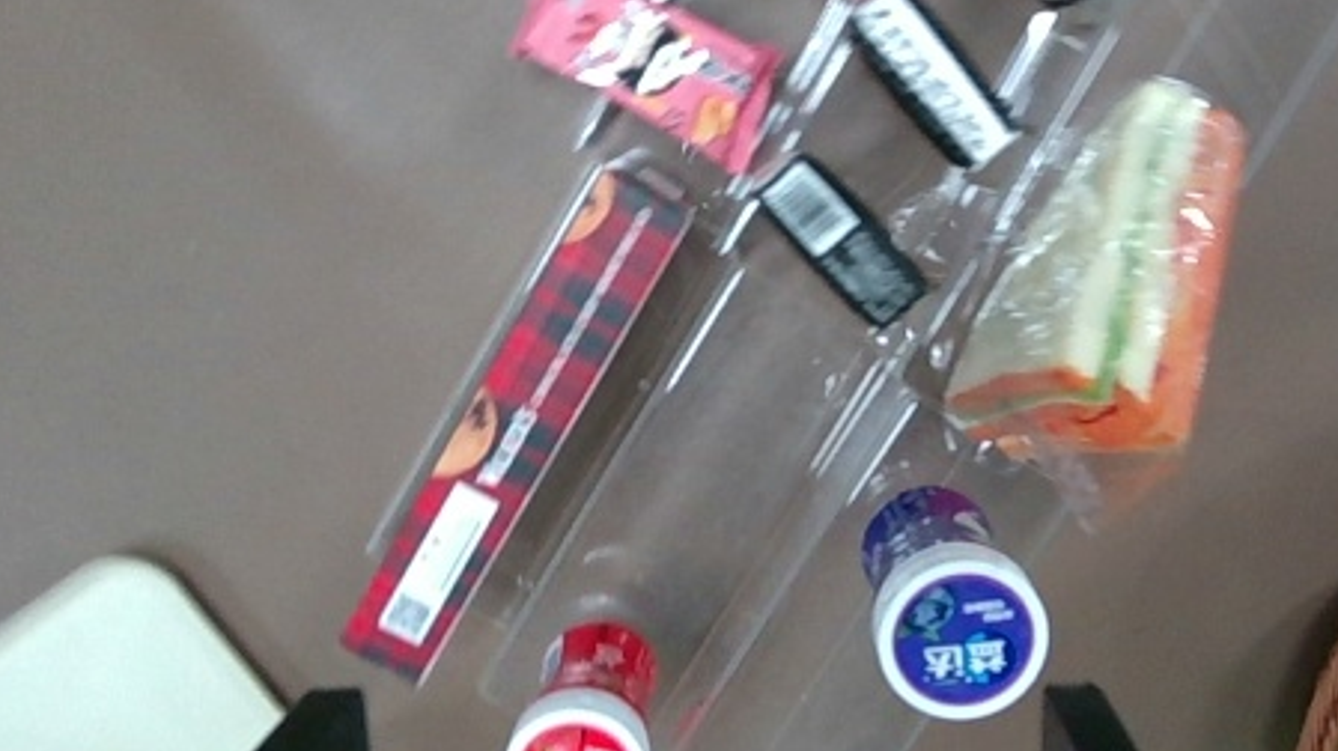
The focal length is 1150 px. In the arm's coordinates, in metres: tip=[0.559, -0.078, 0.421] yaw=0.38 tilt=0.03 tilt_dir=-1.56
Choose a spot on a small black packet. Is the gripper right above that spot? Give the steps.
Small black packet: at (812, 210)
Going straight down, the gripper lands at: (779, 283)
Offset right in the picture ≈ 0.016 m
Offset up in the picture ≈ 0.045 m
Picture right, in the arm's axes = (cos(yaw), sin(yaw)) = (cos(0.38), sin(0.38)) = (0.929, 0.371)
Picture up, in the arm's axes = (-sin(yaw), cos(yaw)) = (-0.371, 0.929)
Move = offset right × picture right + offset up × picture up = 0.016 × (0.929, 0.371) + 0.045 × (-0.371, 0.929) = (-0.002, 0.048) m
New position = tip + move = (0.559, -0.078) + (-0.002, 0.048) = (0.557, -0.030) m
Distance to move = √((-0.002)² + 0.048²) = 0.048 m
Lined up (within 0.02 m)? 0.048 ≥ 0.02, so no
